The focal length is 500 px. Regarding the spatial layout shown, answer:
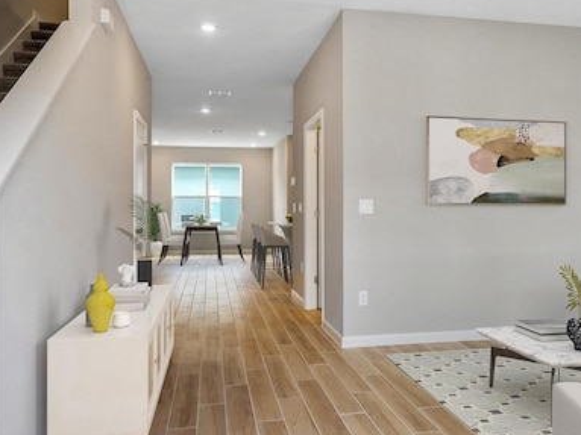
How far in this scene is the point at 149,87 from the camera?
20.4ft

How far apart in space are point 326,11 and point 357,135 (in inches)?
43.3

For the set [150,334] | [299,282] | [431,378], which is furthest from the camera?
[299,282]

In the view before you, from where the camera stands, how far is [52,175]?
7.88 feet

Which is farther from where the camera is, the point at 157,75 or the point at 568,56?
the point at 157,75

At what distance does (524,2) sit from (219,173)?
33.3 ft

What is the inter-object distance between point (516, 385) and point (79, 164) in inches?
120

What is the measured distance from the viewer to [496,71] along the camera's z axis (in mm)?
4392

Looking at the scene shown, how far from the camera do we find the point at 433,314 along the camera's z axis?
434 centimetres

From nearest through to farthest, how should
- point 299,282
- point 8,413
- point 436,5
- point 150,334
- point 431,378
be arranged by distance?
point 8,413 → point 150,334 → point 431,378 → point 436,5 → point 299,282

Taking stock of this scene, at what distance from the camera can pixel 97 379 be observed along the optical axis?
2131 millimetres

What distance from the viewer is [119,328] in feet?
7.54

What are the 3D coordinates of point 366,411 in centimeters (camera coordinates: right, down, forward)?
(44, 111, 287)

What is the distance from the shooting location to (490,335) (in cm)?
308

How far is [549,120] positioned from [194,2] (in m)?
3.31

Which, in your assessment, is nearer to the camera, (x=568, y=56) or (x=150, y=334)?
(x=150, y=334)

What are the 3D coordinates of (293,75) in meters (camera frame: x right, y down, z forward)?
(0.04, -1.82, 6.29)

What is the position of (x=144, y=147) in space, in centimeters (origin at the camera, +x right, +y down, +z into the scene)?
(-165, -80, 570)

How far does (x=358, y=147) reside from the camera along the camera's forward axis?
420 centimetres

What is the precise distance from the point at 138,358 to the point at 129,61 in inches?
132

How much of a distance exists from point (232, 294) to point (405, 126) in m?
3.54

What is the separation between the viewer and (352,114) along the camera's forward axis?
4.18m

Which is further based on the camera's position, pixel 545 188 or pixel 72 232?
pixel 545 188
